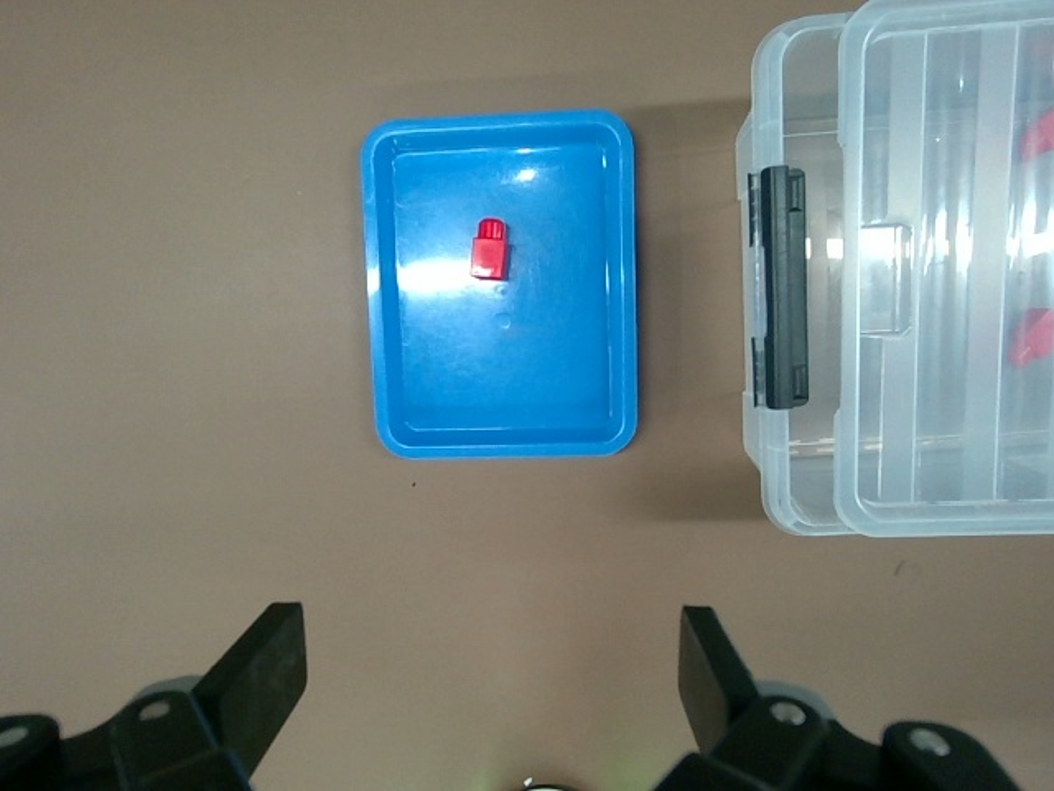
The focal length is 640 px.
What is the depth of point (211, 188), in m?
0.655
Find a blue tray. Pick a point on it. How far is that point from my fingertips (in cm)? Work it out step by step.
Where the fingertips would meet: at (492, 644), depth ≈ 16.4 cm
Blue tray: at (514, 366), depth ≈ 66.1 cm
Ahead = object depth − fingertip depth = 66.1 − 16.4 = 49.7 cm
Right of the fingertips ≈ -0.8 cm
Down from the fingertips ≈ -9.9 cm
Total distance = √(ahead² + right² + down²) = √(49.7² + (-0.8)² + (-9.9)²) = 50.7 cm
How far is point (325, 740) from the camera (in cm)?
72.6
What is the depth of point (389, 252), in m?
0.645
